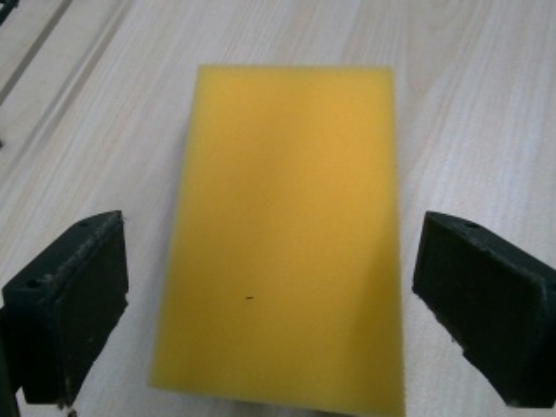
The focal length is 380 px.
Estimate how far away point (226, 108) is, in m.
0.131
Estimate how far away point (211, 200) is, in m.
0.120
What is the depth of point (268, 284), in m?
0.110
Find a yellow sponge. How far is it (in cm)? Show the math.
Pixel: (287, 235)
Endpoints: (172, 241), (397, 241)
Size in pixels = 397 - 172 = 225 px
Actual size ≈ 6.8 cm
Distance from the camera = focal length * actual size / size in pixels = 380 * 6.8 / 225 = 11.5 cm
